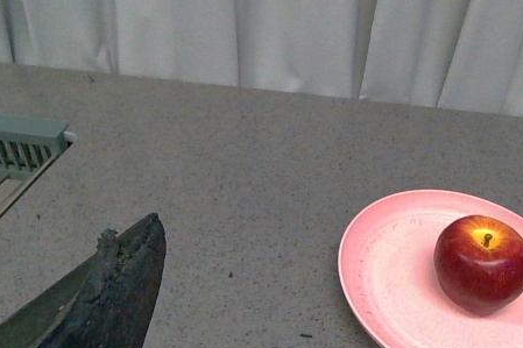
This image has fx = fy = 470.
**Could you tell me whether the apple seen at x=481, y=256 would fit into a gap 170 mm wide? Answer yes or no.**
Yes

